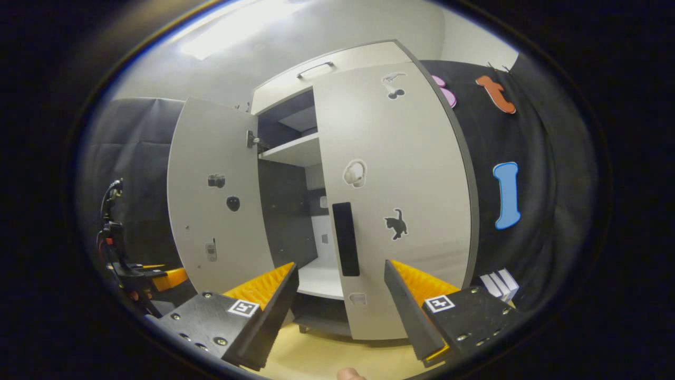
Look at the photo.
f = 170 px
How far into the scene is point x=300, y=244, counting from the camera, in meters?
0.559 m.

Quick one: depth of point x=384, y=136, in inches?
Estimated at 10.8 in.

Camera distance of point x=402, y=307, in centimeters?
Maybe 8.5 cm.

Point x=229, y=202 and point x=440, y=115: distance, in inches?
Approximately 19.2 in.

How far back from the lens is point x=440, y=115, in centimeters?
I'd say 24.5 cm.

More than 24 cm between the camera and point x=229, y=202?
Yes.

